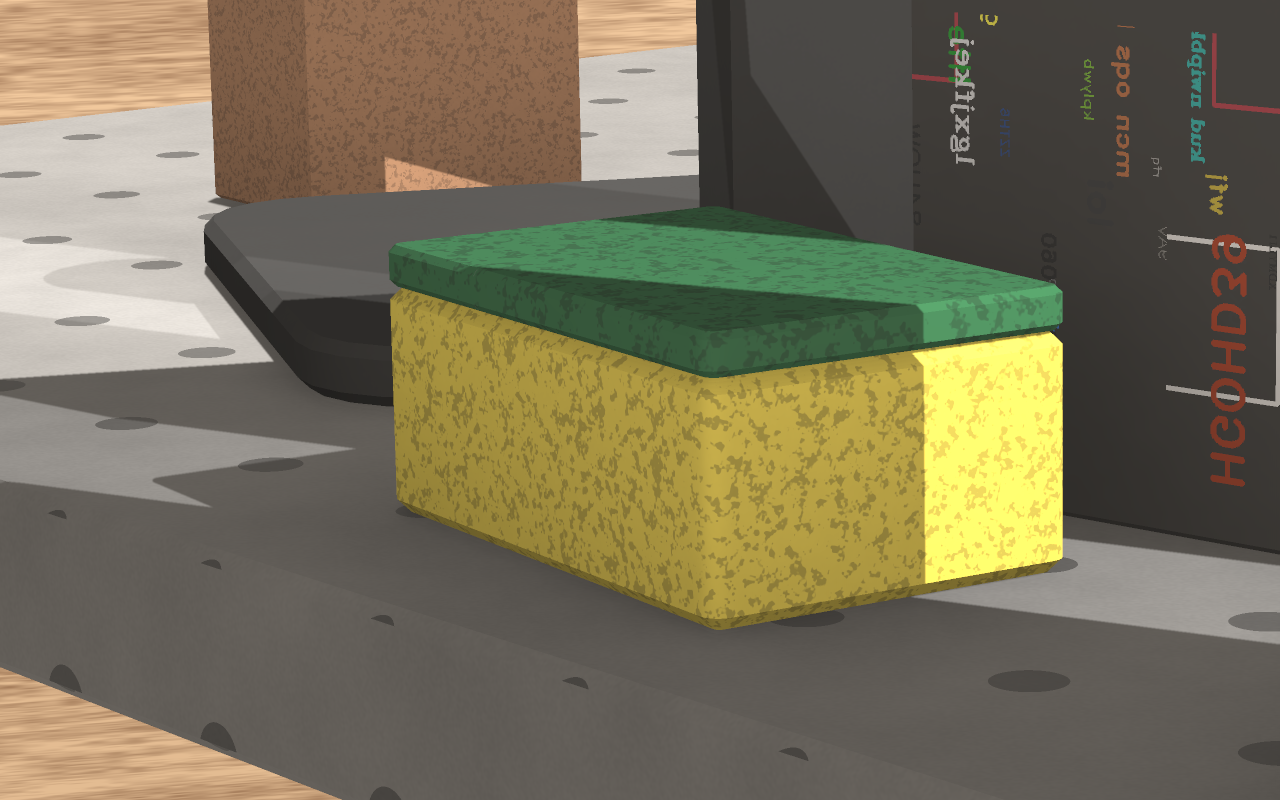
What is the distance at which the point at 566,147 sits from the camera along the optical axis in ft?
2.963

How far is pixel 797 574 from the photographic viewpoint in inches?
21.35

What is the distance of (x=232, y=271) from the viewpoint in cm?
77.3

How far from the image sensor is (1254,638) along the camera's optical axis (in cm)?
53.0

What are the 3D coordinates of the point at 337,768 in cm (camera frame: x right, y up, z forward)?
(-4.1, -5.0, 56.9)

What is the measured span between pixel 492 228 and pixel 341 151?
0.086 meters

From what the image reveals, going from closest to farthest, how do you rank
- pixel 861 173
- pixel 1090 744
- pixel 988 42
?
pixel 1090 744 → pixel 988 42 → pixel 861 173

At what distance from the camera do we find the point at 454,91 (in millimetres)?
885

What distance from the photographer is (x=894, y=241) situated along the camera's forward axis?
0.749 meters

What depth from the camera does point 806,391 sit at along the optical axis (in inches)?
21.19

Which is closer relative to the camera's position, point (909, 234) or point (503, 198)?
point (909, 234)

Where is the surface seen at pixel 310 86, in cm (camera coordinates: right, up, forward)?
(-6.8, 6.4, 86.6)

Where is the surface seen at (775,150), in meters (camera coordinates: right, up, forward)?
(0.024, 0.044, 0.740)

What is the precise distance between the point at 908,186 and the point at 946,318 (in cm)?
20.1

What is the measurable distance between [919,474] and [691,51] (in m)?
0.602

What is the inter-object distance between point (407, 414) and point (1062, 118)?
102 millimetres

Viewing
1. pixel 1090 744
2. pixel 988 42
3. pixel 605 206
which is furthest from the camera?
pixel 605 206

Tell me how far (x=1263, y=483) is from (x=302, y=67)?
34.1 cm

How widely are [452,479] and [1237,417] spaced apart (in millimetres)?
110

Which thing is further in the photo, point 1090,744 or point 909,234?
point 909,234

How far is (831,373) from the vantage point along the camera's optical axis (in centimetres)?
54.1

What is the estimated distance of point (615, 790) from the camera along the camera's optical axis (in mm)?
520
